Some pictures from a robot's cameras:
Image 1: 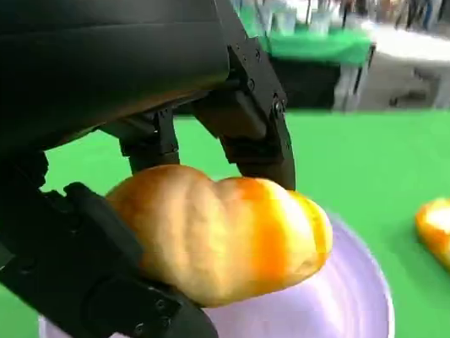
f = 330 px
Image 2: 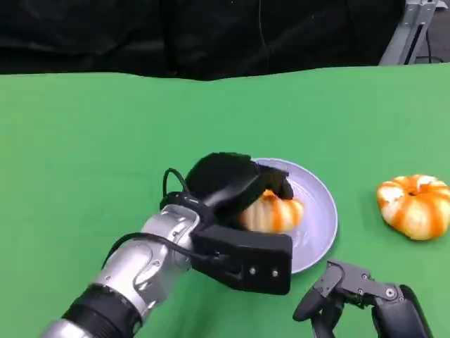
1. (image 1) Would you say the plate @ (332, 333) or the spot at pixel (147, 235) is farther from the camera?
plate @ (332, 333)
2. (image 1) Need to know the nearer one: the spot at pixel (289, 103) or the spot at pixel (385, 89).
spot at pixel (289, 103)
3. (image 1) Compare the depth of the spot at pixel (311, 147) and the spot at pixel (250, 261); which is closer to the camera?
spot at pixel (250, 261)
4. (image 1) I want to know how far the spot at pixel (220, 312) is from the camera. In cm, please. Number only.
19.9
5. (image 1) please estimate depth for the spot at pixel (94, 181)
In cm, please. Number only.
33.1
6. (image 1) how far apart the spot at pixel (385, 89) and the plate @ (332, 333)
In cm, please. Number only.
310.7
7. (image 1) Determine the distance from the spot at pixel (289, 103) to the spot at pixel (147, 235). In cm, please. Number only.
80.2
